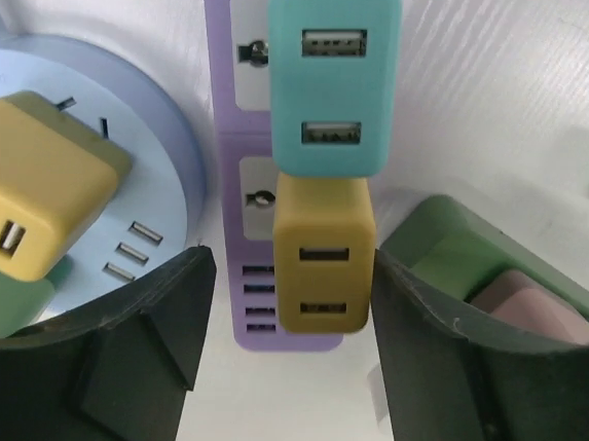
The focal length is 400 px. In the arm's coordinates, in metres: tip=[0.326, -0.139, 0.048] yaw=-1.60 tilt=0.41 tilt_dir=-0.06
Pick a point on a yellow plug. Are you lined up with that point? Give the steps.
Yellow plug: at (44, 175)
Spot straight below the gripper: (289, 254)
Gap right in the picture ≈ -0.064 m
Gap up in the picture ≈ 0.043 m
Picture right, in the arm's axes = (cos(yaw), sin(yaw)) = (cos(-1.60), sin(-1.60)) = (-0.029, -1.000)
Picture up, in the arm's axes = (-sin(yaw), cos(yaw)) = (1.000, -0.029)
Move = gap right · picture right + gap up · picture up = -0.064 · (-0.029, -1.000) + 0.043 · (1.000, -0.029) = (0.045, 0.063) m
New position = tip + move = (0.326, -0.139) + (0.045, 0.063) = (0.371, -0.076) m
Length of the move = √(0.045² + 0.063²) = 0.077 m
Lined up (within 0.02 m)? 0.077 ≥ 0.02, so no
